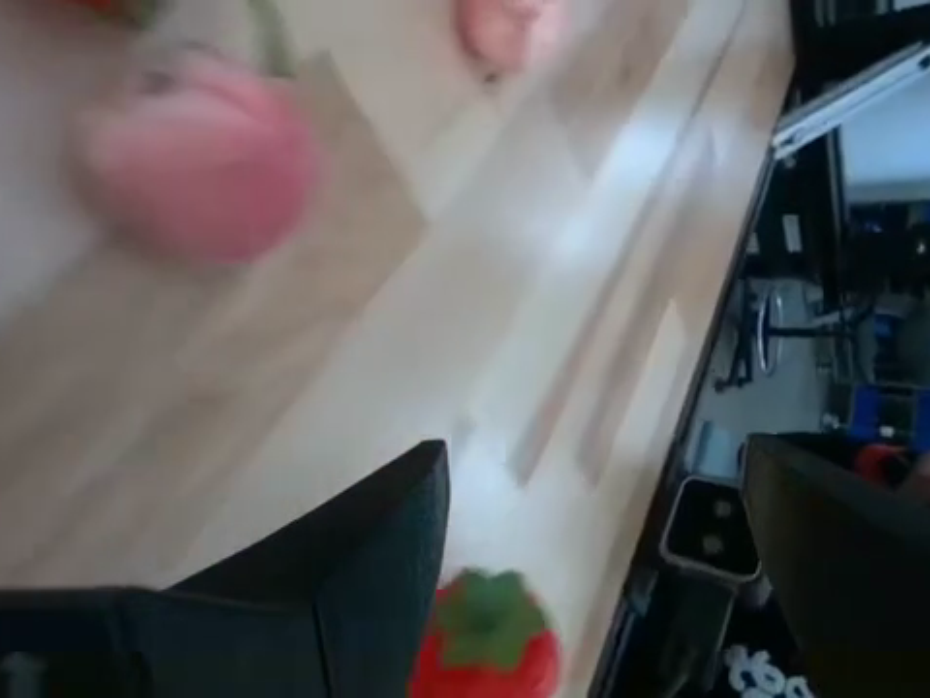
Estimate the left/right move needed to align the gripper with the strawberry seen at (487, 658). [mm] left 21
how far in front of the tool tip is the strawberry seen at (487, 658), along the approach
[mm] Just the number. 13
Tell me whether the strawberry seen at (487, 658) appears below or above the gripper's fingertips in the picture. below
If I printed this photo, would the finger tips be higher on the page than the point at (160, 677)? yes
